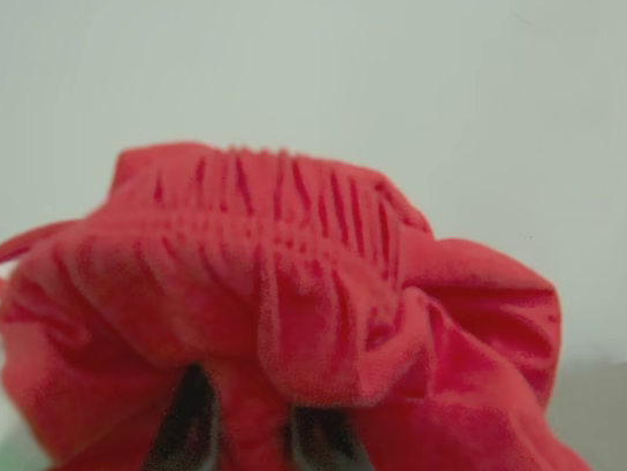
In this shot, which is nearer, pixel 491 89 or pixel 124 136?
pixel 124 136

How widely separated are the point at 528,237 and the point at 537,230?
0.023 meters

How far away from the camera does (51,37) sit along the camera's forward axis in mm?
472

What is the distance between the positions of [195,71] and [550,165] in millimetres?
613

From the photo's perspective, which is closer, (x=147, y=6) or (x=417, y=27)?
(x=147, y=6)

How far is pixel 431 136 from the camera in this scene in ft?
2.545

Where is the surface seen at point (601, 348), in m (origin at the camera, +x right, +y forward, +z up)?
(0.581, 1.186, -0.231)

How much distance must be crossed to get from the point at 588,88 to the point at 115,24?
2.410ft

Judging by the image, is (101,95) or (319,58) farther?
(319,58)

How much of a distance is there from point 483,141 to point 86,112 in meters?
0.547

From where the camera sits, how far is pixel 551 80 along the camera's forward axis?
891 mm

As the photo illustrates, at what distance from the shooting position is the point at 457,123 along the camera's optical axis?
0.797 meters

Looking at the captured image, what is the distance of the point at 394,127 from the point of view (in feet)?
2.409

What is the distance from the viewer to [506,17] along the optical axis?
806mm

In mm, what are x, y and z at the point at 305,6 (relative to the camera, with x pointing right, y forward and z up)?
(-11, 623, 233)

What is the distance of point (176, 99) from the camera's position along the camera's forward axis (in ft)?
1.820

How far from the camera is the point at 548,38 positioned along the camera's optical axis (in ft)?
2.835

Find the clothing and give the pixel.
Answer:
[298,291]
